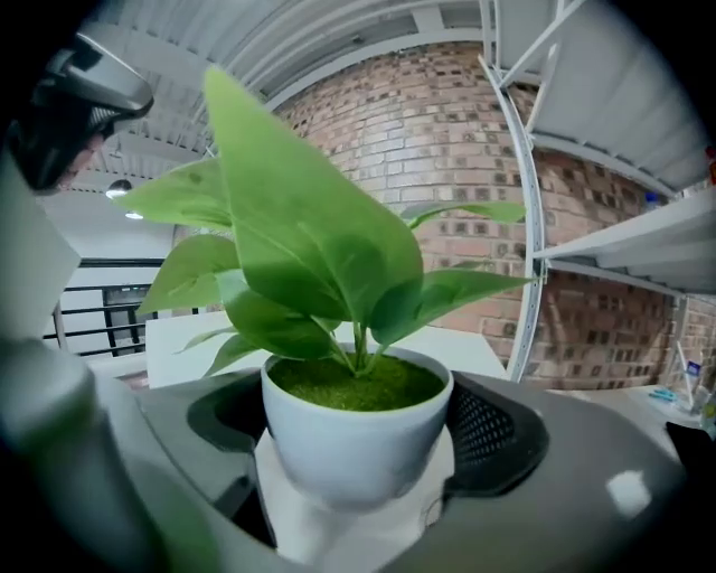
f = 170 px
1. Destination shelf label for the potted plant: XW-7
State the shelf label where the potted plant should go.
XW-7
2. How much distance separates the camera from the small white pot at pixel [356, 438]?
About 5 cm.
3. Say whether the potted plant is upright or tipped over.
upright
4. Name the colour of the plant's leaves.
green
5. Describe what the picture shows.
A leafy plant in a pot sits between the jaws of a gripper, with a brick wall and metal shelving behind it.
